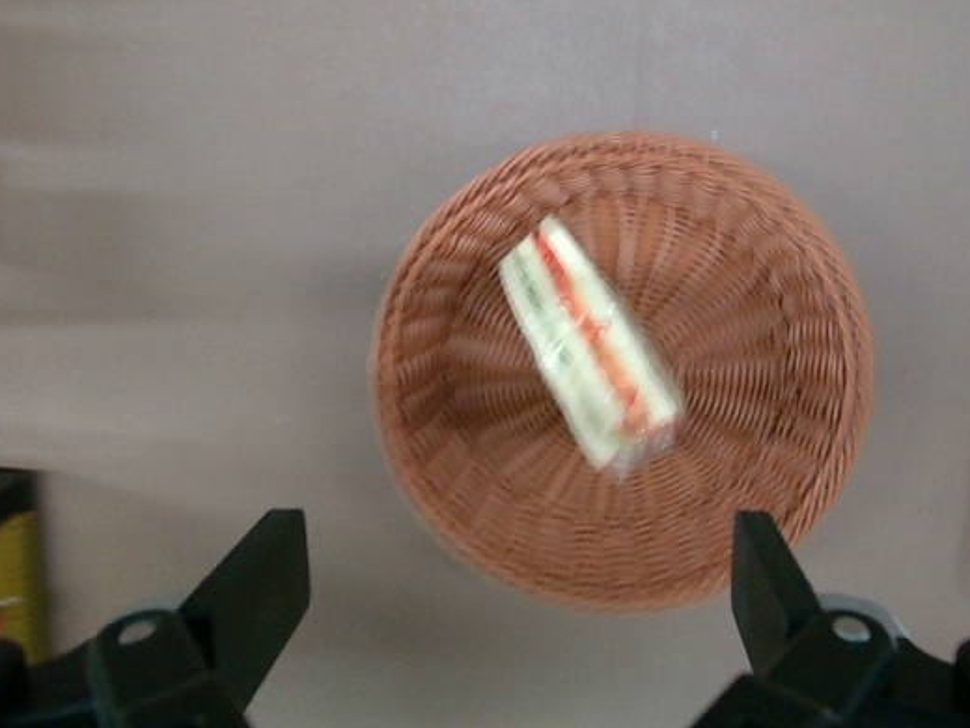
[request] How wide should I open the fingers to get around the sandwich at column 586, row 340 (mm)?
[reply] around 56 millimetres
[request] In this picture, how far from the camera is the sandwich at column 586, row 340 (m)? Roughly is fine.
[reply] around 0.38 metres
